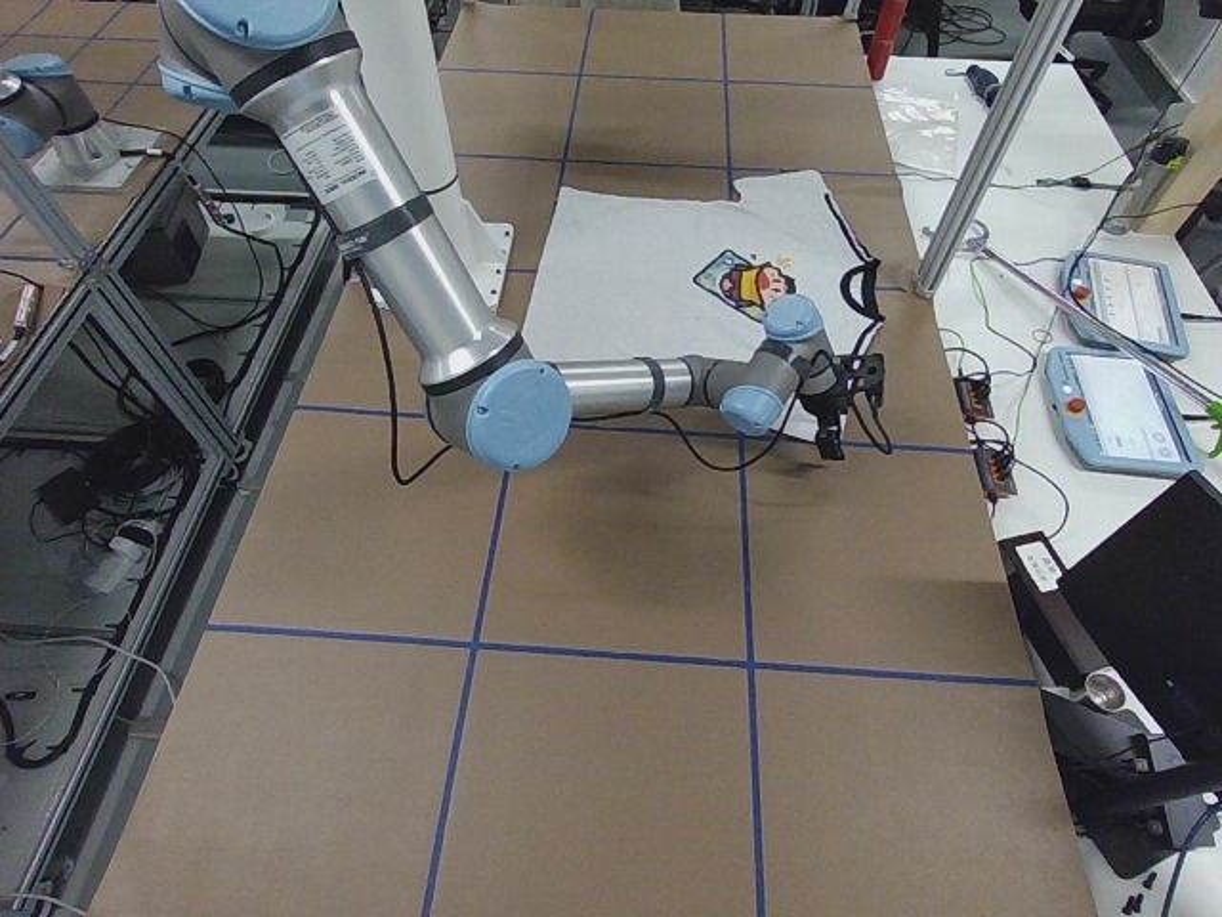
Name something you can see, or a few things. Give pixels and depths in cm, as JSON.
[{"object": "black power strip plugs", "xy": [995, 465], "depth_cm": 128.7}, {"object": "clear plastic bag", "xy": [928, 130], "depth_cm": 196.7}, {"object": "aluminium frame post", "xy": [1049, 33], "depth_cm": 101.3}, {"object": "red cylinder object", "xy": [886, 31], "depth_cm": 201.6}, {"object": "black monitor on stand", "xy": [1135, 742], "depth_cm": 99.2}]
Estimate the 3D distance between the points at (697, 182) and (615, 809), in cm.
135.4
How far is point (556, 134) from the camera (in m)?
1.780
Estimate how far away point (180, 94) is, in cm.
64.4
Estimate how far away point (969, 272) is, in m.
1.651
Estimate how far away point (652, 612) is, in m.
1.056
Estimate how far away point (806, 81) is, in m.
1.952
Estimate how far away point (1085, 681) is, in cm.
106.0
